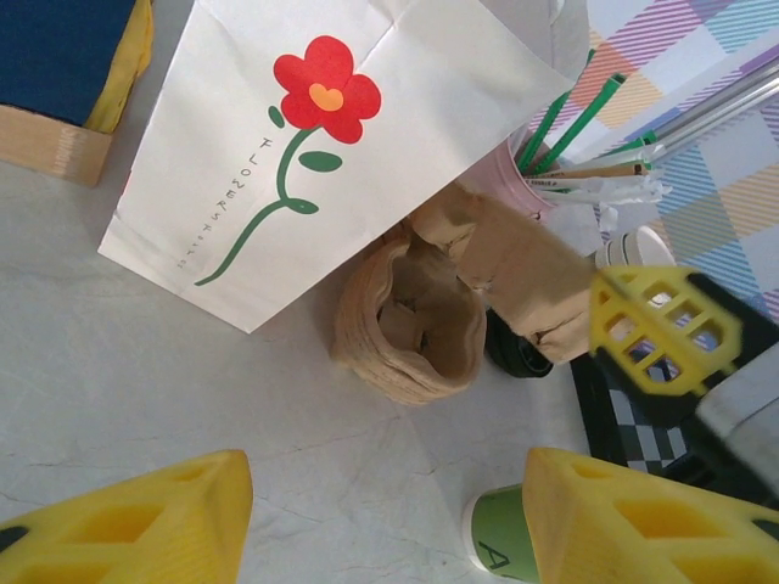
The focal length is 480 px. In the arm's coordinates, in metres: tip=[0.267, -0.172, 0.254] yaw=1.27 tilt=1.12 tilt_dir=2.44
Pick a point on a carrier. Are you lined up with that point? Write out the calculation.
Carrier: at (408, 323)
Going straight down, the gripper lands at: (106, 533)
Offset right in the picture ~ 0.172 m
Offset up in the picture ~ 0.156 m
Picture right, in the arm's axes = (cos(yaw), sin(yaw)) = (cos(1.27), sin(1.27)) = (0.296, 0.955)
Picture up, in the arm's axes = (-sin(yaw), cos(yaw)) = (-0.955, 0.296)
Move = offset right * picture right + offset up * picture up = 0.172 * (0.296, 0.955) + 0.156 * (-0.955, 0.296) = (-0.098, 0.210) m
Target = tip + move = (0.267, -0.172) + (-0.098, 0.210) = (0.169, 0.038) m
Distance to move = sqrt((-0.098)**2 + 0.210**2) = 0.232 m
Lined up (within 0.02 m)? 0.232 >= 0.02, so no
